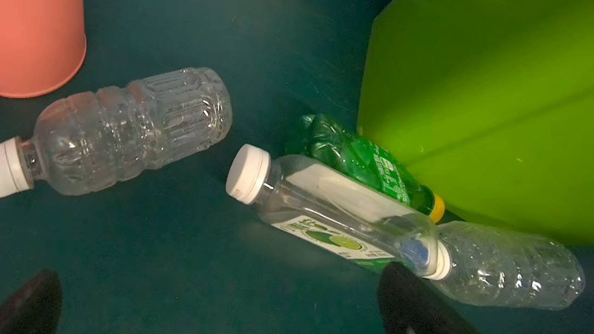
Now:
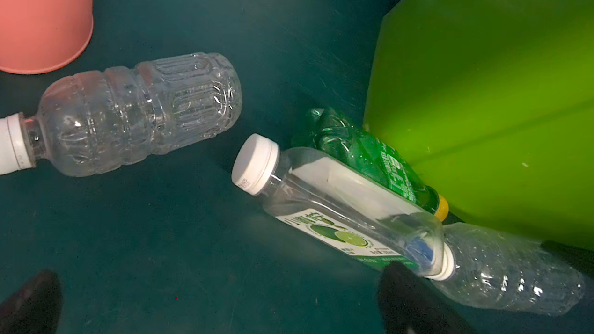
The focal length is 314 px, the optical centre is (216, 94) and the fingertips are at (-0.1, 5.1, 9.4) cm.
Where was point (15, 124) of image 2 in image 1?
[12, 149]
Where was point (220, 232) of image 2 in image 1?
[216, 242]
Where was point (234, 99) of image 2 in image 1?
[224, 111]
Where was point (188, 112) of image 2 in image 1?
[179, 126]
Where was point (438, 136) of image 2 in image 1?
[431, 135]
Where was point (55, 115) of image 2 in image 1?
[50, 138]
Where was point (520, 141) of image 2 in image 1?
[512, 138]
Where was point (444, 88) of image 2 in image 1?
[432, 89]
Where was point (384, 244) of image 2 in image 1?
[377, 247]
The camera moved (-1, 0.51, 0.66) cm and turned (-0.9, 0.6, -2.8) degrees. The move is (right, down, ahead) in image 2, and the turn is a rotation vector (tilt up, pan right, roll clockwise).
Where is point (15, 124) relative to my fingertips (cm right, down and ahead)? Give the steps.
Match in image 1: (12, 149)
Lens distortion: small
Corrected for the turn = (12, 149) rotated by (0.9, -0.6, 2.8) degrees = (5, 134)
Disparity in x = 5 - 15 = -10 px
Pixels from centre = 5 - 216 = -211 px
Depth = (focal length × move right - pixels from centre × move ahead) / disparity = (314 × (-1) - (-211) × 0.66) / (-10) = (-314 - (-139.26)) / (-10) = -174.74 / (-10) = 17.5 cm
Right of the camera ≈ -11.2 cm
Down from the camera ≈ 1.5 cm
Offset = (right, down, depth) - fingertips = (-11.2, 1.5, 17.5) - (-0.1, 5.1, 9.4) = (-11.1, -3.6, 8.1) cm
If I closed now, would that point be between the fingertips? no
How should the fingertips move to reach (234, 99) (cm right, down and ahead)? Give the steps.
Match in image 1: (224, 111)
Lens distortion: small
Corrected for the turn = (224, 111) rotated by (0.9, -0.6, 2.8) degrees = (220, 106)
Disparity in x = 220 - 234 = -14 px
Pixels from centre = 220 - 216 = 4 px
Depth = (focal length × move right - pixels from centre × move ahead) / disparity = (314 × (-1) - 4 × 0.66) / (-14) = (-314 - 2.64) / (-14) = -316.64 / (-14) = 22.6 cm
Right of the camera = (x - centre x) × depth / focal length = (234 - 216) × 22.6 / 314 = 1.3 cm
Down from the camera = (y - centre y) × depth / focal length = (99 - 94) × 22.6 / 314 = 0.4 cm
Offset = (right, down, depth) - fingertips = (1.3, 0.4, 22.6) - (-0.1, 5.1, 9.4) = (1.4, -4.7, 13.2) cm
If I closed now, would that point be between the fingertips? no
